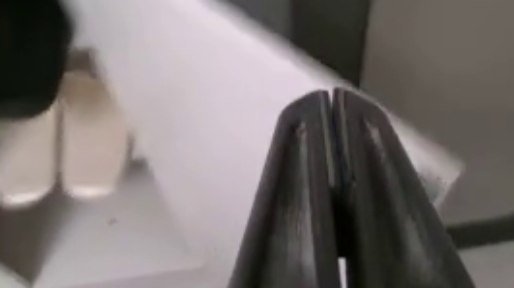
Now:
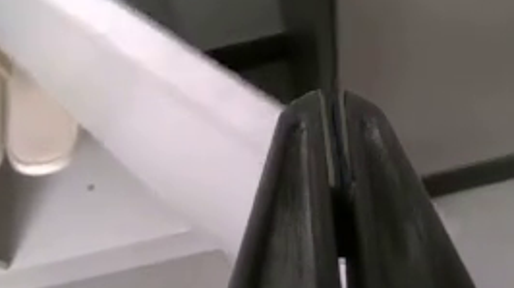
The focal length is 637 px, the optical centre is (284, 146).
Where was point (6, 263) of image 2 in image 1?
[30, 283]
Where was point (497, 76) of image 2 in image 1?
[477, 142]
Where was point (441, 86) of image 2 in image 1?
[432, 145]
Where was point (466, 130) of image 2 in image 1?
[449, 190]
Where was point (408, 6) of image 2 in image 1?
[413, 76]
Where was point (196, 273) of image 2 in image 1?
out of view
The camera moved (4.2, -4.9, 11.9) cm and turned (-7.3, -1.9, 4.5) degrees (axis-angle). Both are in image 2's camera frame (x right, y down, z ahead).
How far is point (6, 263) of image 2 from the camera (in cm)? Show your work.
Same point in image 1: (30, 283)
Lens distortion: small
With the camera's turn undone = (30, 283) rotated by (7.3, 1.9, -4.5) degrees = (67, 217)
Parallax in x = 67 - 6 = 61 px
Pixels from centre = 67 - 284 = -217 px
Depth = (focal length * move right - pixels from centre * move ahead) / parallax = (637 * 4.2 - (-217) * 11.9) / 61 = (2675.4 - (-2582.3)) / 61 = 5257.7 / 61 = 86.2 cm
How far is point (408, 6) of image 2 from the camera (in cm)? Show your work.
Same point in image 1: (413, 76)
Lens distortion: small
With the camera's turn undone = (413, 76) rotated by (7.3, 1.9, -4.5) degrees = (429, -20)
Parallax in y = -20 - 6 = -26 px
Pixels from centre = -20 - 146 = -166 px
Depth = (focal length * move down - pixels from centre * move ahead) / parallax = (637 * (-4.9) - (-166) * 11.9) / (-26) = (-3121.3 - (-1975.4)) / (-26) = -1145.9 / (-26) = 44.1 cm
